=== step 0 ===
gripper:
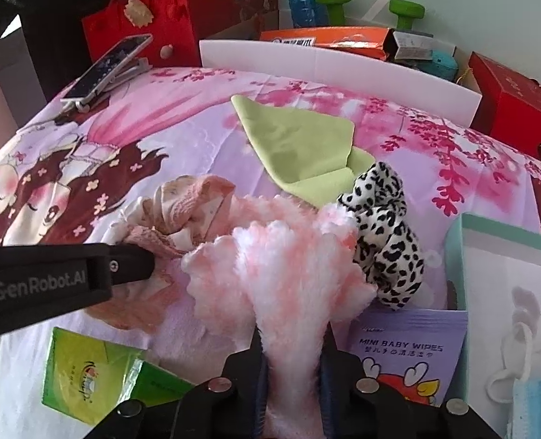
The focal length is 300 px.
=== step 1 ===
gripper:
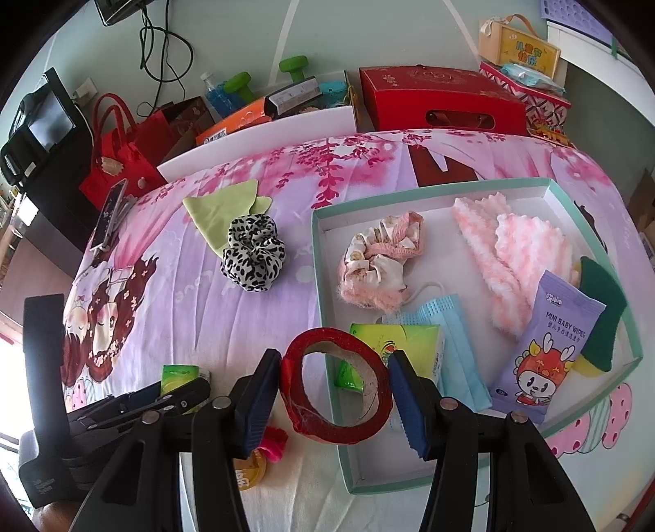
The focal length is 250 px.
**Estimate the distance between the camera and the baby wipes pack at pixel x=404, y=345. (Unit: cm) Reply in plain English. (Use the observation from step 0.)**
The baby wipes pack at pixel x=404, y=345 sits 12 cm from the camera.

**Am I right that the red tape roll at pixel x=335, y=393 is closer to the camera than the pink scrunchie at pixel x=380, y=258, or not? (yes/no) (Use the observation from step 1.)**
Yes

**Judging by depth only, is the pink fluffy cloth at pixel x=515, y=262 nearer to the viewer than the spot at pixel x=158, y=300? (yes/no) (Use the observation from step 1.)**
Yes

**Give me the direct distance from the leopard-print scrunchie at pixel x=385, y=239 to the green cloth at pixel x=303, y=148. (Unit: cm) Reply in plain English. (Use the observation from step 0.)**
Measured point to point, the leopard-print scrunchie at pixel x=385, y=239 and the green cloth at pixel x=303, y=148 are 14 cm apart.

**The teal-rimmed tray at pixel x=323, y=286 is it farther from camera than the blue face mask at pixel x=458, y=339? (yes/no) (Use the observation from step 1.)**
Yes

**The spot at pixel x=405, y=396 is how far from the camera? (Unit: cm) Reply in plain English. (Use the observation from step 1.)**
The distance from the camera to the spot at pixel x=405, y=396 is 8 cm.

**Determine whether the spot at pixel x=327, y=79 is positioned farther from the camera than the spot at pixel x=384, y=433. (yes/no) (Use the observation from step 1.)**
Yes

